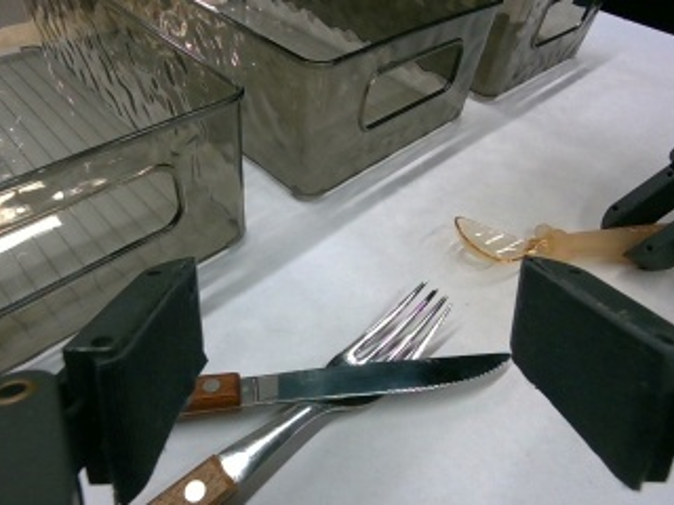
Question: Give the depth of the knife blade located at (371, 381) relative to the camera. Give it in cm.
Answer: 17.0 cm

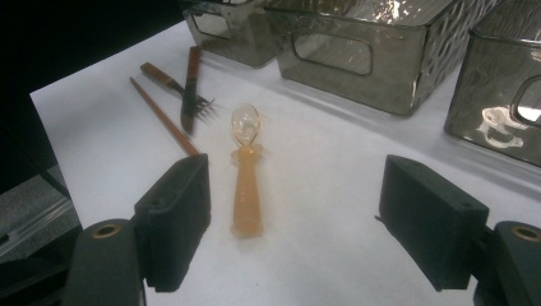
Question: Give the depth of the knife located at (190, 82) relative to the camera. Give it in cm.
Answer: 34.0 cm

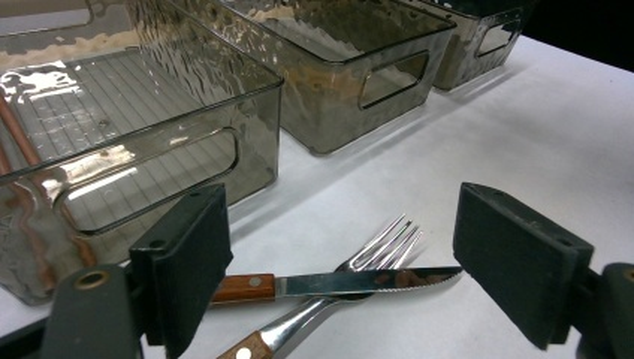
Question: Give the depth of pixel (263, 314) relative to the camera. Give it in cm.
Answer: 16.2 cm

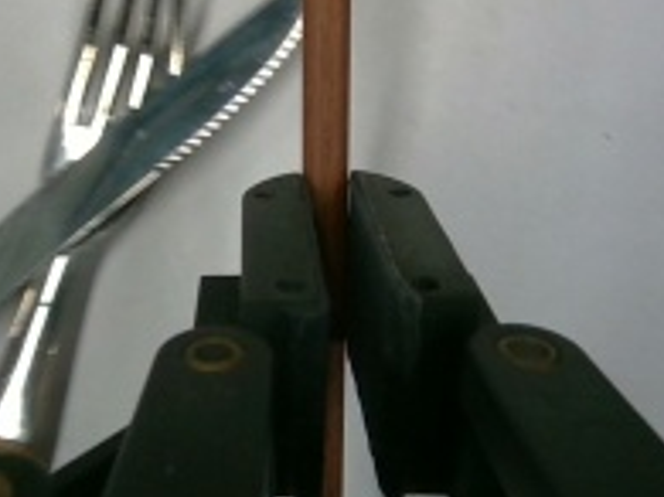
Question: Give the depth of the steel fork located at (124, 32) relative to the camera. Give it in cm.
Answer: 15.3 cm

